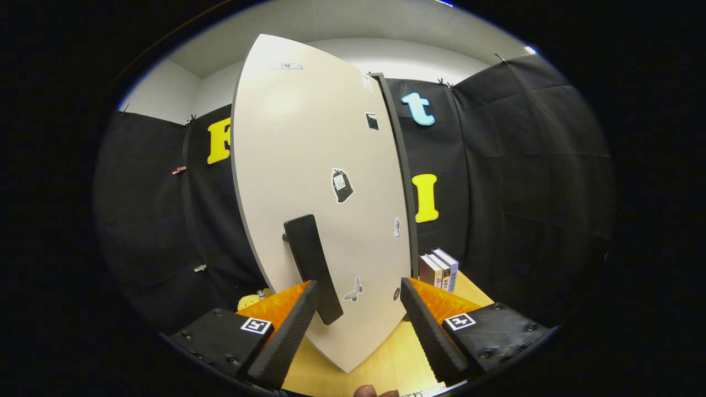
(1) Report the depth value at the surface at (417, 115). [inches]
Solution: 33.0
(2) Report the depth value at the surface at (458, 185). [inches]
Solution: 34.9
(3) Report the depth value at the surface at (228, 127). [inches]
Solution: 28.5
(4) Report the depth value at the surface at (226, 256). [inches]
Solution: 30.5
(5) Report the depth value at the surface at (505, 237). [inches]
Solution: 27.1
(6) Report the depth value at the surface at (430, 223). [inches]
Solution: 35.9
